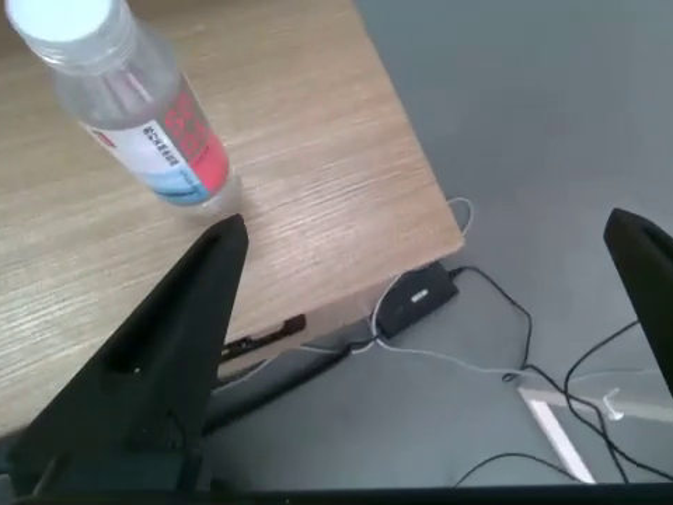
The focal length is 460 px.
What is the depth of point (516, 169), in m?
1.30
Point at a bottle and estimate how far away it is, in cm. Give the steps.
Pixel: (126, 96)
Edges: (89, 132), (171, 50)
Apparent size = sqrt((171 - 89)^2 + (132 - 50)^2) = 116 px
True size: about 5.5 cm
Distance from the camera = focal length * true size / apparent size = 460 * 5.5 / 116 = 21.8 cm
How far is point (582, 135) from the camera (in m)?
1.36
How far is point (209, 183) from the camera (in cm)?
30.1
